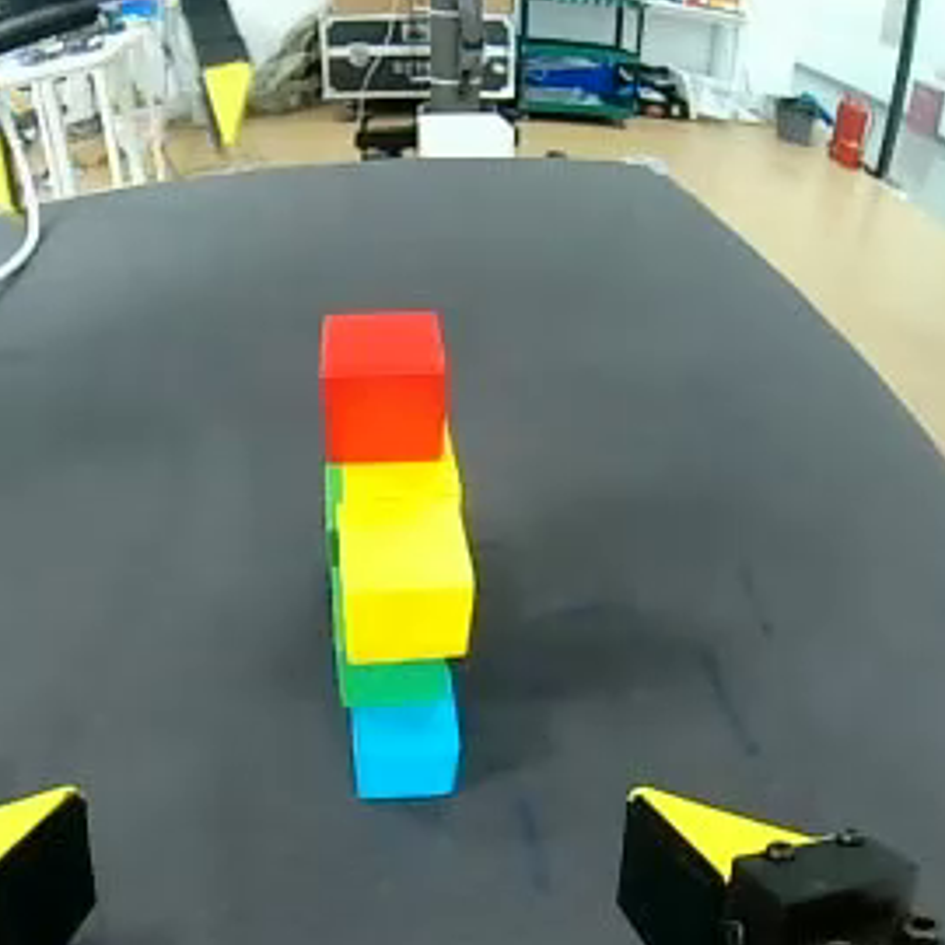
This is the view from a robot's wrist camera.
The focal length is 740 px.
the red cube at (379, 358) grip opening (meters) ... 0.030
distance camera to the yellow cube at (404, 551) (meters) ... 0.175
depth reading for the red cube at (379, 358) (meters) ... 0.179
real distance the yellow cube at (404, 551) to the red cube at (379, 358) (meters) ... 0.048
